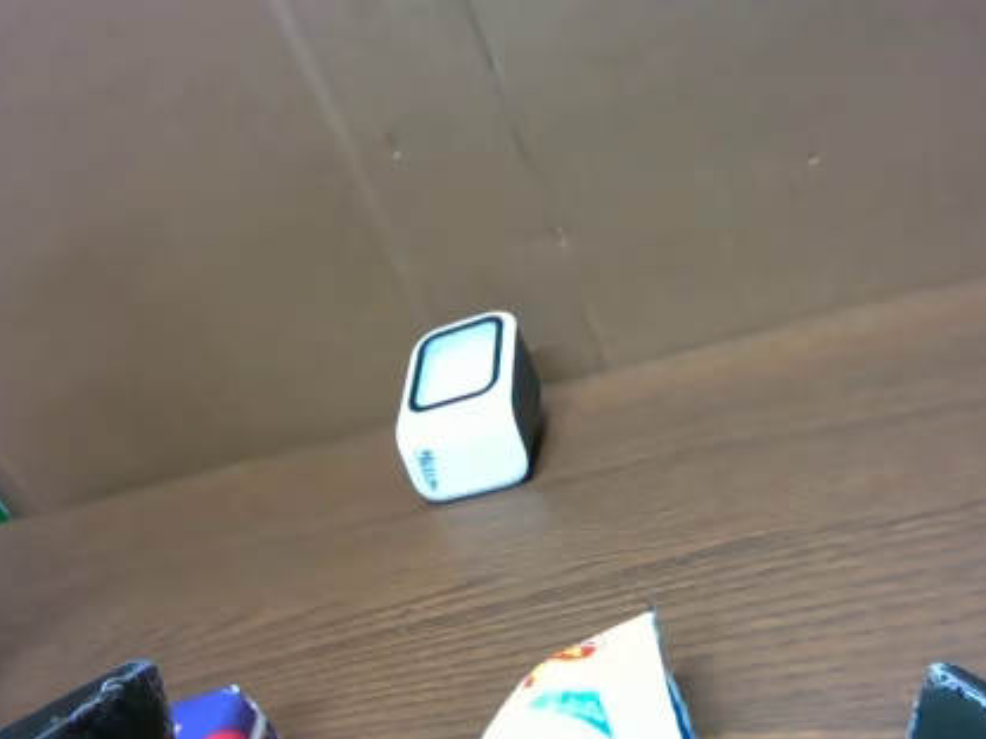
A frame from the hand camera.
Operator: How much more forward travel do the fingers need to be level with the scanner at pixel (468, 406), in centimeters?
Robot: 41.3 centimeters
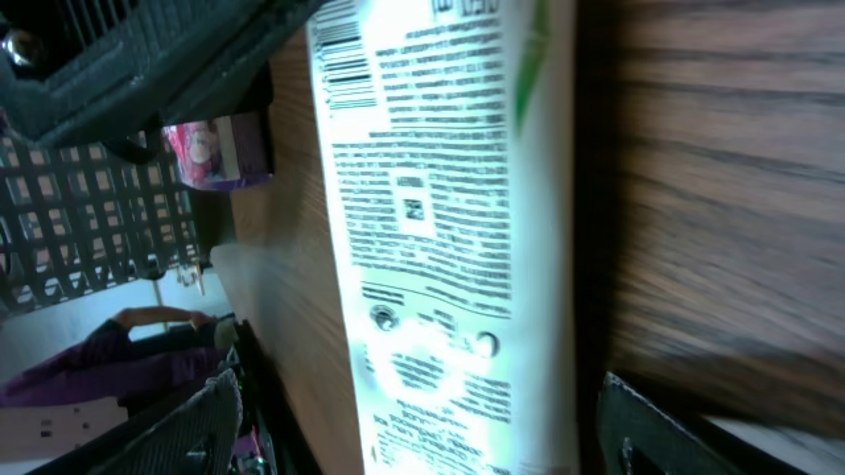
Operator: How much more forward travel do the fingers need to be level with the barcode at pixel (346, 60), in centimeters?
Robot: 1.7 centimeters
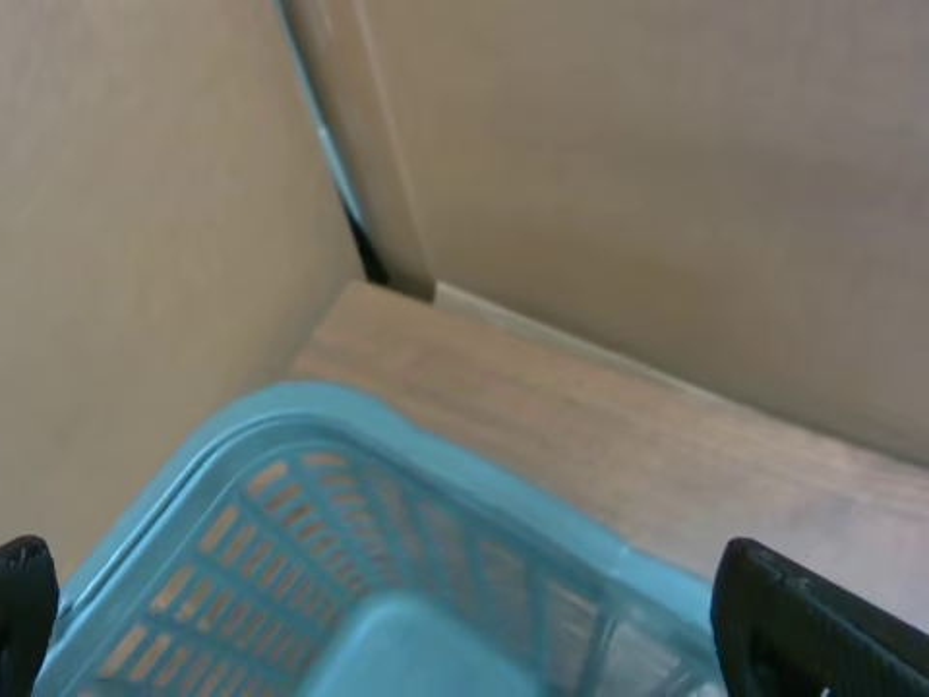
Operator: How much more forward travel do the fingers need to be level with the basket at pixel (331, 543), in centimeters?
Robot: 24.4 centimeters
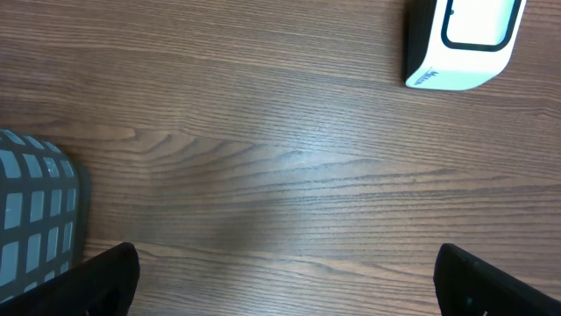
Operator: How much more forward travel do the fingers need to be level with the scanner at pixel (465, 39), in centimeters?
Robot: 23.2 centimeters
